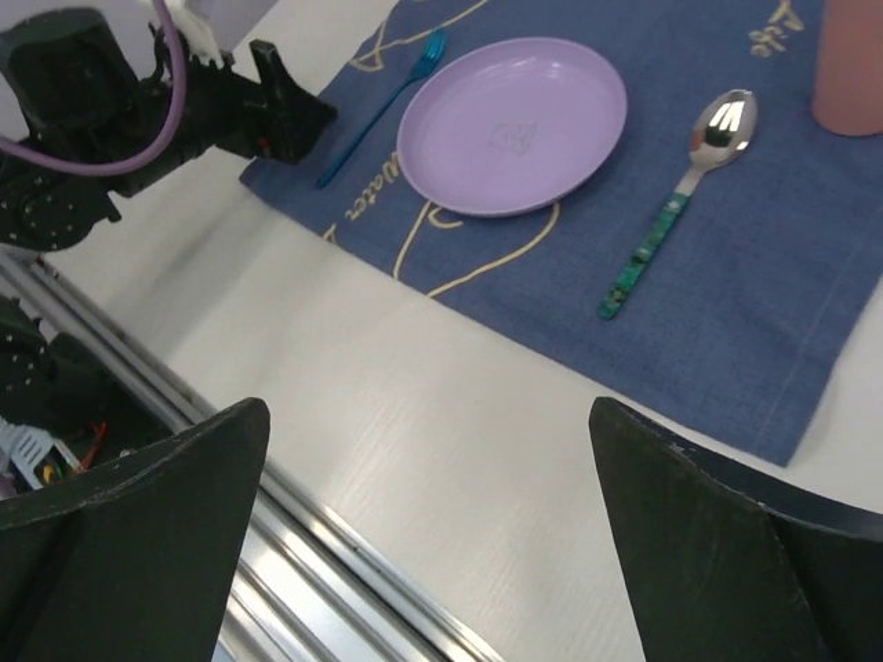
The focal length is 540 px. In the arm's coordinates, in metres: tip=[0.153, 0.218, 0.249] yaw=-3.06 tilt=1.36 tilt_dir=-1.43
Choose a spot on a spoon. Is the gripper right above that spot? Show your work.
Spoon: at (722, 134)
Where the gripper would land: (535, 527)
Gap right in the image ≈ 0.170 m
Gap up in the image ≈ 0.273 m
Image right, in the arm's axes = (cos(yaw), sin(yaw)) = (cos(-3.06), sin(-3.06)) = (-0.997, -0.082)
Image up, in the arm's axes = (-sin(yaw), cos(yaw)) = (0.082, -0.997)
Move = gap right × image right + gap up × image up = 0.170 × (-0.997, -0.082) + 0.273 × (0.082, -0.997) = (-0.147, -0.286) m
New position = tip + move = (0.153, 0.218) + (-0.147, -0.286) = (0.006, -0.068) m
Length of the move = √((-0.147)² + (-0.286)²) = 0.322 m
Lined up (within 0.02 m)? 0.322 ≥ 0.02, so no
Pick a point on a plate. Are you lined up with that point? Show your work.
Plate: at (513, 124)
Where the gripper would land: (535, 527)
Gap right in the image ≈ 0.011 m (measured in the arm's xy plane; from this camera angle, the point appears left of the landing spot)
Gap up in the image ≈ 0.347 m
Image right, in the arm's axes = (cos(yaw), sin(yaw)) = (cos(-3.06), sin(-3.06)) = (-0.997, -0.082)
Image up, in the arm's axes = (-sin(yaw), cos(yaw)) = (0.082, -0.997)
Move = gap right × image right + gap up × image up = 0.011 × (-0.997, -0.082) + 0.347 × (0.082, -0.997) = (0.017, -0.347) m
New position = tip + move = (0.153, 0.218) + (0.017, -0.347) = (0.170, -0.129) m
Length of the move = √(0.017² + (-0.347)²) = 0.347 m
Lined up (within 0.02 m)? 0.347 ≥ 0.02, so no
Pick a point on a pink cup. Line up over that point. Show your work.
Pink cup: at (847, 104)
Where the gripper would land: (535, 527)
Gap right in the image ≈ 0.245 m
Gap up in the image ≈ 0.263 m
Image right, in the arm's axes = (cos(yaw), sin(yaw)) = (cos(-3.06), sin(-3.06)) = (-0.997, -0.082)
Image up, in the arm's axes = (-sin(yaw), cos(yaw)) = (0.082, -0.997)
Move = gap right × image right + gap up × image up = 0.245 × (-0.997, -0.082) + 0.263 × (0.082, -0.997) = (-0.223, -0.282) m
New position = tip + move = (0.153, 0.218) + (-0.223, -0.282) = (-0.070, -0.064) m
Length of the move = √((-0.223)² + (-0.282)²) = 0.360 m
Lined up before moving (within 0.02 m)? 0.360 ≥ 0.02, so no
